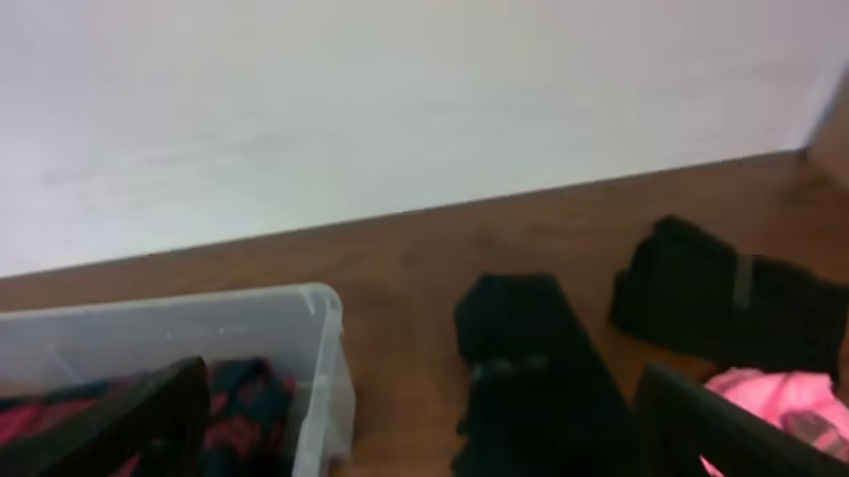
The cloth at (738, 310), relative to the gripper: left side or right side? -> Should be right.
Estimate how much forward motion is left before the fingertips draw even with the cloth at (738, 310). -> Roughly 25.5 cm ahead of the tips.
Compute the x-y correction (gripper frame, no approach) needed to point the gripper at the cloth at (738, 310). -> Shift 28.7 cm to the right and 15.1 cm down.
